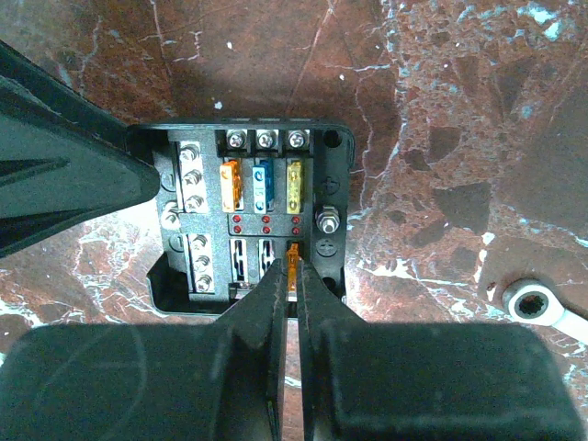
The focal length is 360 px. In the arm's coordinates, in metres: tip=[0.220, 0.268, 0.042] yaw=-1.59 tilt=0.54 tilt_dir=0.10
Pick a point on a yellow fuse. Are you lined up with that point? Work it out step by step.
Yellow fuse: pixel (295, 167)
Going straight down, the gripper lands at: (282, 267)
Error right in the image ≈ 0.005 m
Error up in the image ≈ 0.041 m
Image right, in the arm's axes = (cos(yaw), sin(yaw)) = (cos(-1.59), sin(-1.59)) = (-0.019, -1.000)
Image up, in the arm's axes = (-sin(yaw), cos(yaw)) = (1.000, -0.019)
Move = error right × image right + error up × image up = 0.005 × (-0.019, -1.000) + 0.041 × (1.000, -0.019) = (0.041, -0.006) m
New position = tip + move = (0.220, 0.268) + (0.041, -0.006) = (0.261, 0.262) m
Length of the move = √(0.041² + (-0.006)²) = 0.041 m
Lined up (within 0.02 m)? 0.041 ≥ 0.02, so no
